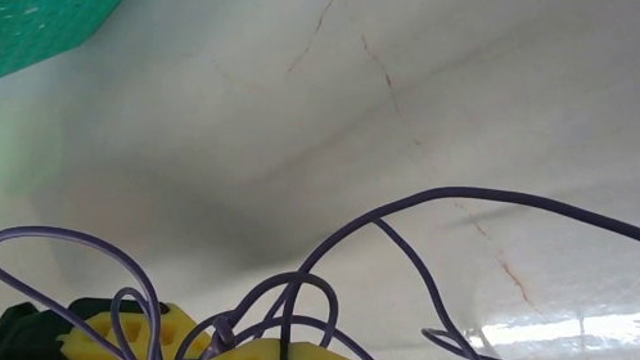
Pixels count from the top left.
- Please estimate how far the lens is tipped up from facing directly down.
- 42°
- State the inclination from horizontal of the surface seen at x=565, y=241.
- 0°
